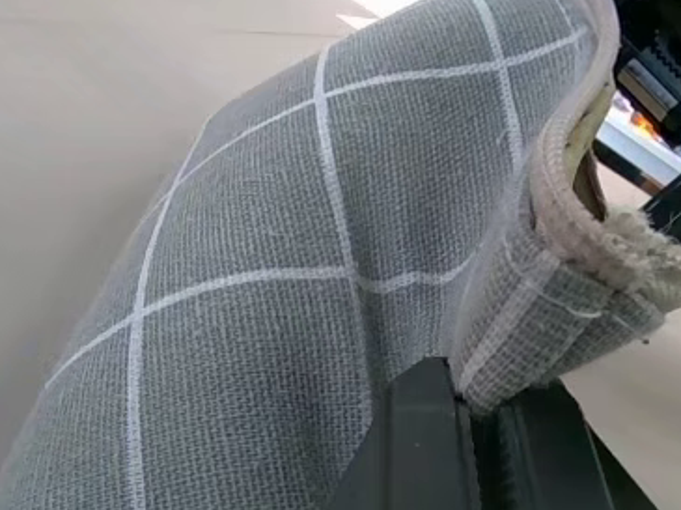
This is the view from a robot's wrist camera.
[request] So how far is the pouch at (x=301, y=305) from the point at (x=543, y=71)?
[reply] Approximately 6.2cm
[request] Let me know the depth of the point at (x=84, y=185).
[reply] Approximately 20.3cm
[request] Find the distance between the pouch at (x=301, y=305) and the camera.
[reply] Approximately 10.4cm
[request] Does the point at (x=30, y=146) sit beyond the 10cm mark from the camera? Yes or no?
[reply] Yes
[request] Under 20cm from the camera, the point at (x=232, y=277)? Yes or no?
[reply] Yes
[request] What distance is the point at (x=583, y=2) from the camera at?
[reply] Approximately 14.2cm
